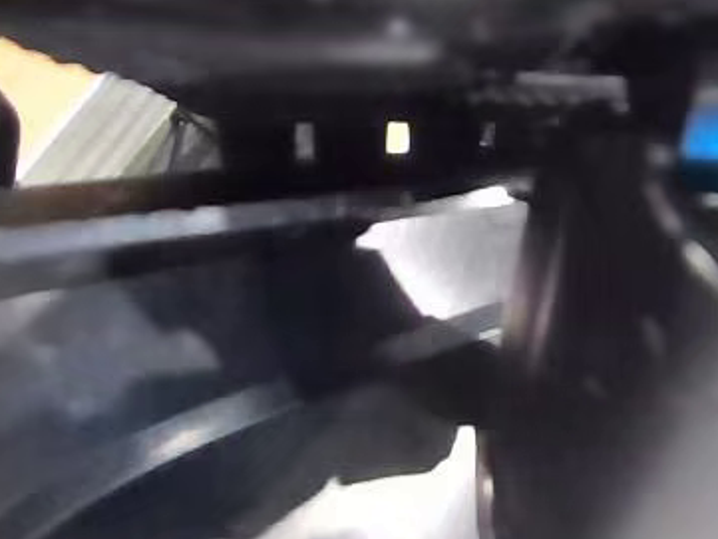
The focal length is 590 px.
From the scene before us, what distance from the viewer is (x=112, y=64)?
62mm

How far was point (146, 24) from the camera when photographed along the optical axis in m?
0.054

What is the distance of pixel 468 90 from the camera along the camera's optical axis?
65 millimetres

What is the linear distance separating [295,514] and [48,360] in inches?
2.27

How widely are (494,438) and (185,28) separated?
63 mm

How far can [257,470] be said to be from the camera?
0.112 metres

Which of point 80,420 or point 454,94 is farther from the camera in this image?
point 80,420

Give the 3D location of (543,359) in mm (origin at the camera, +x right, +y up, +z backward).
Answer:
(22, -11, -69)

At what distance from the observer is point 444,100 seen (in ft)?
0.228

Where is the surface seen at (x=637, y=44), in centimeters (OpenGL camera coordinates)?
(2.6, 2.1, -5.3)

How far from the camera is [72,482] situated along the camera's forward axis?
0.100 metres

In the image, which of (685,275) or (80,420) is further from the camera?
(80,420)

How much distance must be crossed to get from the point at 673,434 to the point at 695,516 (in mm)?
11

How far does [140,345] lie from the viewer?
0.323 ft

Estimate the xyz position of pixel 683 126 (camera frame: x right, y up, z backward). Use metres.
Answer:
(0.028, 0.013, -0.050)

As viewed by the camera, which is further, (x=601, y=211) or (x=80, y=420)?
(x=80, y=420)

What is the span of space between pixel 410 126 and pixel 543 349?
3.5 centimetres

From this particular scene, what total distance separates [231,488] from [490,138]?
0.255ft

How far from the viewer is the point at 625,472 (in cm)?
6.1

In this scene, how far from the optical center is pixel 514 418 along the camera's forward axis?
0.076 meters
